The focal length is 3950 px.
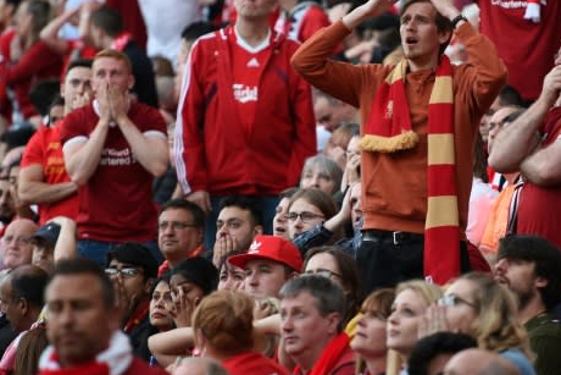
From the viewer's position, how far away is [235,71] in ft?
83.7

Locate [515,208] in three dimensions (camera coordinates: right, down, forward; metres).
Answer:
(1.24, 0.11, 20.76)

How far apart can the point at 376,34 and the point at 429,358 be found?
51.0 ft

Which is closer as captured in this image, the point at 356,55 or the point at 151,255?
the point at 151,255

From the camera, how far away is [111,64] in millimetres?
25207

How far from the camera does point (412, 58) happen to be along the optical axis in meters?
20.0

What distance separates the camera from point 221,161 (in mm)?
25479

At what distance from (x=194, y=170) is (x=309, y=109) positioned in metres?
0.91

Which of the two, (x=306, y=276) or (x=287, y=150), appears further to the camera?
(x=287, y=150)

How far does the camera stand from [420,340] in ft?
51.6

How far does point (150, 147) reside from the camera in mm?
25174

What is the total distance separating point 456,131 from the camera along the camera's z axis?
1953 cm

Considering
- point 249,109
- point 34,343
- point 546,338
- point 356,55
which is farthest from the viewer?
point 356,55

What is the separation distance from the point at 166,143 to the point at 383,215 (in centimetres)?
574

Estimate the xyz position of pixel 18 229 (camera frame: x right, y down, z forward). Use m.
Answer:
(-1.77, 0.28, 26.73)

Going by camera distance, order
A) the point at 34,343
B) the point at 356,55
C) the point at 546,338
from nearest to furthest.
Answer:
1. the point at 546,338
2. the point at 34,343
3. the point at 356,55

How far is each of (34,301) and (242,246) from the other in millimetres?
1293

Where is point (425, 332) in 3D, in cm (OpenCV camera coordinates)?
(60, 60, 1634)

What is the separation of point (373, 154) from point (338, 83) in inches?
24.5

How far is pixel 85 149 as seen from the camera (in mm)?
25151

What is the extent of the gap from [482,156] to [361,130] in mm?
3503

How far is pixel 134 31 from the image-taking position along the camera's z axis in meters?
35.6
